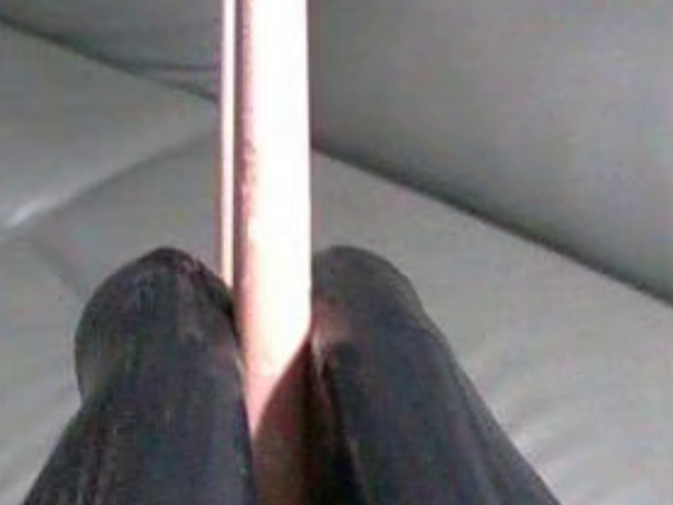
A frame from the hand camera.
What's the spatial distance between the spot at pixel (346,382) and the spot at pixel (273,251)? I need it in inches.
0.6 inches or so.
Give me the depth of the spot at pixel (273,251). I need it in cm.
Somewhere near 8.1 centimetres.
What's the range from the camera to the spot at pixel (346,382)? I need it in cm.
Maybe 7.2 centimetres.
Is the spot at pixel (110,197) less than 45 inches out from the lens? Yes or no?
yes
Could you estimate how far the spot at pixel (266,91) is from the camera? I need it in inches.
I'd estimate 3.4 inches.
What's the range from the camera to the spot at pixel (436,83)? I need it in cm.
Roughly 82.4 centimetres.
